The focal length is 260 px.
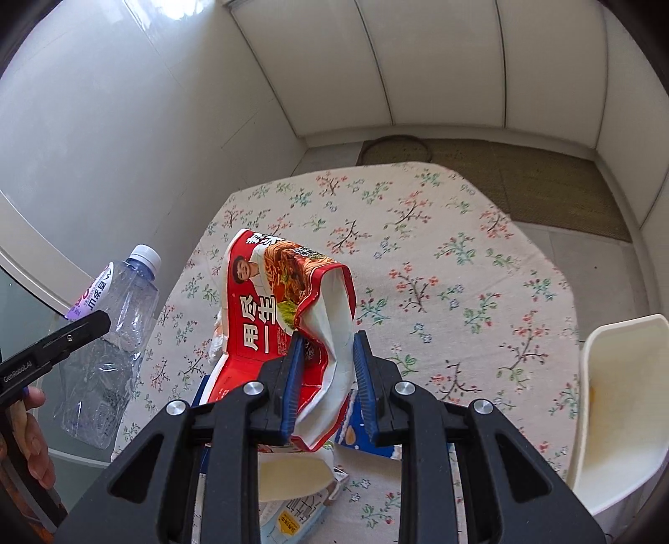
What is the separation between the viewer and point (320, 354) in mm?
114

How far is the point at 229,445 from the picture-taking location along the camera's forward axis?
0.167 feet

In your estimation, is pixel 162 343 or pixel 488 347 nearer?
pixel 488 347

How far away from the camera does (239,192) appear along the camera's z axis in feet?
1.662

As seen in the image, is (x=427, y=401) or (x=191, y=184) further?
(x=191, y=184)

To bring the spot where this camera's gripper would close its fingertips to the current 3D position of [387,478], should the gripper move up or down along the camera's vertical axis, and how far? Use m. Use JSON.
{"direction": "down", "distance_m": 0.147}

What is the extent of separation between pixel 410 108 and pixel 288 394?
912 mm

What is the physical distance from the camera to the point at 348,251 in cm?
31.9

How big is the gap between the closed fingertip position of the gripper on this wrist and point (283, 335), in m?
0.027

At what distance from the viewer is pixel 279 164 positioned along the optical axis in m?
0.880

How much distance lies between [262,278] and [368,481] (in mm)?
206

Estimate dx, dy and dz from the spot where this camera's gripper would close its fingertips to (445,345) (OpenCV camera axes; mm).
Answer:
(113, 30, 99)

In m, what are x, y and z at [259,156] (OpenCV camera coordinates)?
(-0.236, -0.405, 0.783)

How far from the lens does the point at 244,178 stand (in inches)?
29.13

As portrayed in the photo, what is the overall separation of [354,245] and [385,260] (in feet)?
0.154

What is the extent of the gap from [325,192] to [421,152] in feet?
1.934

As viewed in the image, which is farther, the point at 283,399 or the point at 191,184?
the point at 191,184

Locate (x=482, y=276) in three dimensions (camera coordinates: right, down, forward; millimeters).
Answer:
(170, -1, 250)

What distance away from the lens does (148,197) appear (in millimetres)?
466

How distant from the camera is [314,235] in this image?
35.0cm

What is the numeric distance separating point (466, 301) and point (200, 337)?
0.351m

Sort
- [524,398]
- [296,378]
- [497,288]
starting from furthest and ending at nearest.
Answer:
1. [497,288]
2. [524,398]
3. [296,378]

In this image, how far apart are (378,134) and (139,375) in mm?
1021

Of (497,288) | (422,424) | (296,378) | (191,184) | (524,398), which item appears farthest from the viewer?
(191,184)

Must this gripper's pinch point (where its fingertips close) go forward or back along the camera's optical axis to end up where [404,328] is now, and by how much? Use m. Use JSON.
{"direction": "forward", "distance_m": 0.123}

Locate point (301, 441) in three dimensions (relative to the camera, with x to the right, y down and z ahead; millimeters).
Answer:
(-11, 68, 92)

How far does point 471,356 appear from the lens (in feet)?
0.697
